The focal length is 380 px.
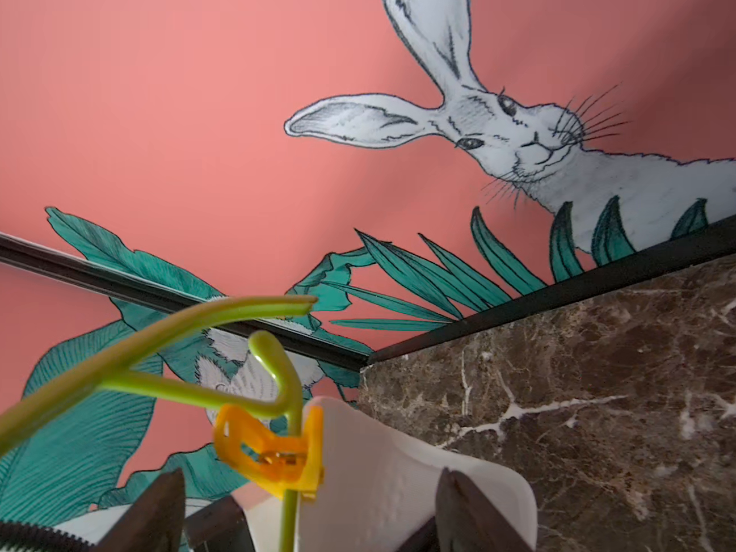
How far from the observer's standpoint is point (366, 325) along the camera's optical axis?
607mm

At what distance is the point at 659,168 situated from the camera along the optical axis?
0.28 metres

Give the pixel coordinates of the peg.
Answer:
(267,451)

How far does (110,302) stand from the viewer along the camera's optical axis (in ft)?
1.95

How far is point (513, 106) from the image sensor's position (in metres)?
0.26

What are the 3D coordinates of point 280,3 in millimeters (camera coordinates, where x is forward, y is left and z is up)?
(214, 52, 148)

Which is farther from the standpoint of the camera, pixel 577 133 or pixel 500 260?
pixel 500 260

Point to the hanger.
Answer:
[14, 427]

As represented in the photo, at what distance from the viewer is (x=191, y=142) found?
0.32 m

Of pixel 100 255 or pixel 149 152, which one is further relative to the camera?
pixel 100 255

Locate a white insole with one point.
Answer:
(385, 486)

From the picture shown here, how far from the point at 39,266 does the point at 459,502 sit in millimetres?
718

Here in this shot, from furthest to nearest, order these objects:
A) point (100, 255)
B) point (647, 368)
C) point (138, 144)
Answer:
1. point (100, 255)
2. point (138, 144)
3. point (647, 368)

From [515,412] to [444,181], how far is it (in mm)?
217

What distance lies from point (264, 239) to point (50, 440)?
1.449 ft

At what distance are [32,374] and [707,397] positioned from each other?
760 mm

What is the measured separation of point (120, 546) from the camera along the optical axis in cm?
6.2

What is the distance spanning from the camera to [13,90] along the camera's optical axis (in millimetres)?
290

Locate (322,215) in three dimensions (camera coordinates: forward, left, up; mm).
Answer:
(383, 48, 57)

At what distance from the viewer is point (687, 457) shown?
27.0 centimetres
